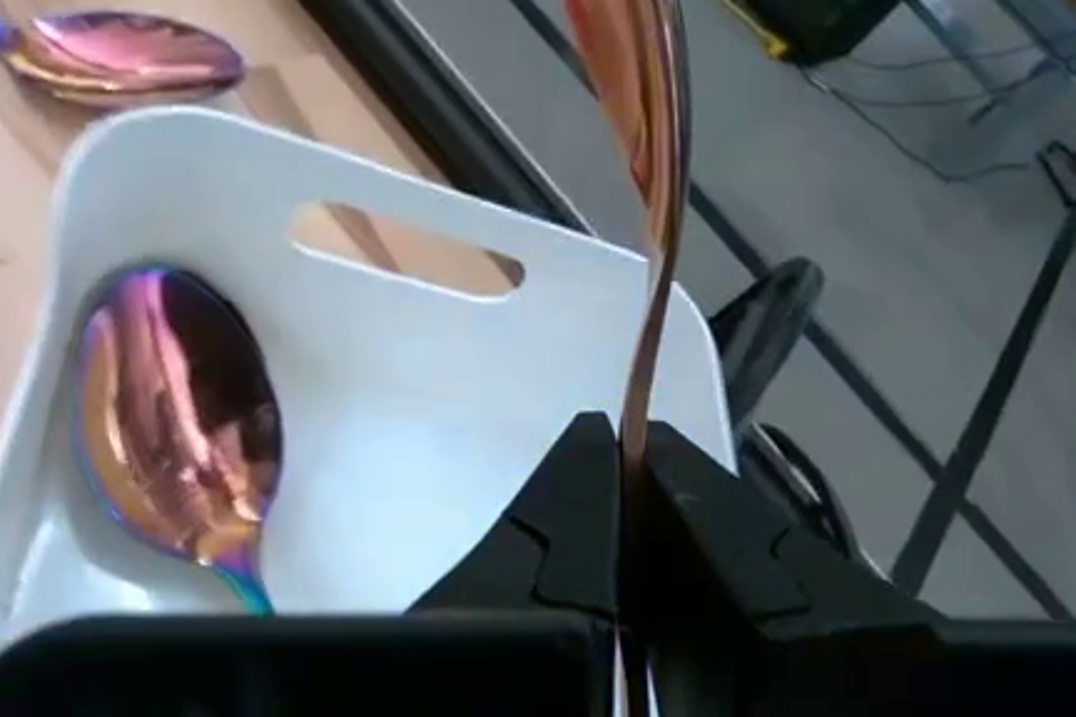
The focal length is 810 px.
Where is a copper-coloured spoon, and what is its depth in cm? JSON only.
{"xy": [616, 88], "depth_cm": 10.0}
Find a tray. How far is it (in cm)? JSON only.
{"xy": [476, 436], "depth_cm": 23.6}
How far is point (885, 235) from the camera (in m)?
2.293
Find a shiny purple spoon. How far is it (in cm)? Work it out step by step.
Position in the image: (183, 417)
Opposite edges: (181, 270), (181, 556)
Size in the image = 556 - 270 = 286 px
True size ~ 6.0 cm
Depth = focal length * true size / size in the image = 810 * 6.0 / 286 = 17.0 cm
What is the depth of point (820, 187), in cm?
225.8
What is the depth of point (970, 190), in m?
2.741
